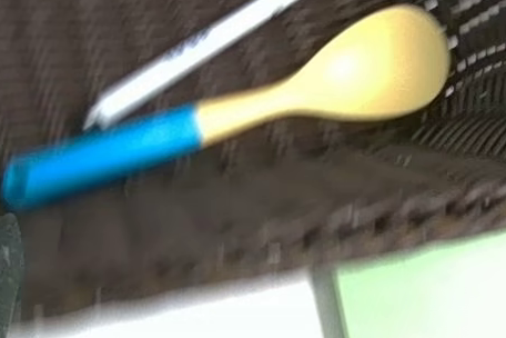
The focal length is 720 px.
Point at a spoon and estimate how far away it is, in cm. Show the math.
Location: (372, 78)
Edge pixels: (31, 208), (446, 40)
Apparent size = √((446 − 31)² + (208 − 40)²) = 448 px
Physical size ≈ 17.9 cm
Distance from the camera = focal length × physical size / apparent size = 720 × 17.9 / 448 = 28.8 cm
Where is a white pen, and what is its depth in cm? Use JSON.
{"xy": [150, 80], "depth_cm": 28.8}
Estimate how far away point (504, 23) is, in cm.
26.3
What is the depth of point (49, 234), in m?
0.238
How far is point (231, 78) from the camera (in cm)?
29.1
